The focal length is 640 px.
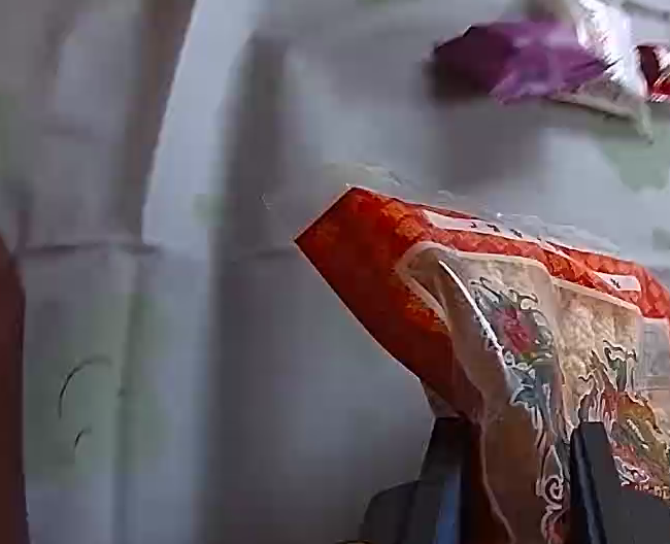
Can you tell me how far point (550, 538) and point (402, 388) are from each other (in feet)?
0.301

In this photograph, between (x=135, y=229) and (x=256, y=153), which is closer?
(x=135, y=229)

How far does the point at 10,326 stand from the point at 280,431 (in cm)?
9.1

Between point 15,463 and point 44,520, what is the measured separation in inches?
0.72

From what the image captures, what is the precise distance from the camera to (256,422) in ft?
0.597

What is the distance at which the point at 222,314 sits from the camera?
201 millimetres

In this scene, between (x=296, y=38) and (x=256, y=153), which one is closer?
(x=256, y=153)

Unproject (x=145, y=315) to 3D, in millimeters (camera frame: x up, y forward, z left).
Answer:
(-14, 196, 61)

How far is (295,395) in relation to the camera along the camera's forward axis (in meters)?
0.185

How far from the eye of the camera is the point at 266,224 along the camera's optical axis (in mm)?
215

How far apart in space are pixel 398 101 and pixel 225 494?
15.7 cm

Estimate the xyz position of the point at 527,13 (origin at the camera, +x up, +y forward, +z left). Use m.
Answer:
(0.124, 0.275, -0.086)

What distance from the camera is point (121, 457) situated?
0.176 metres

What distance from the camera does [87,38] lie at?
10.01 inches

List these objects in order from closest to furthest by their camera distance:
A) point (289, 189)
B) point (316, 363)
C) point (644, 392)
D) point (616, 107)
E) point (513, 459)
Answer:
point (513, 459) → point (644, 392) → point (316, 363) → point (289, 189) → point (616, 107)

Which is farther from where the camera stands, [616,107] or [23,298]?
[616,107]

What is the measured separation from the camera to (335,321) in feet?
0.642

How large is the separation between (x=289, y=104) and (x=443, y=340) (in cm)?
14.8

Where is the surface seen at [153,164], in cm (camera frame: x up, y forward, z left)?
(3.7, 21.6, 6.6)

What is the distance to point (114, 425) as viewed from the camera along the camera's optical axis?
180mm

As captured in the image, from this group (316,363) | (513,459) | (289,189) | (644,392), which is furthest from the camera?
(289,189)

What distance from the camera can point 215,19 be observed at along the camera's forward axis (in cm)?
25.1

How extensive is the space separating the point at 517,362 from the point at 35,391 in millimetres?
146
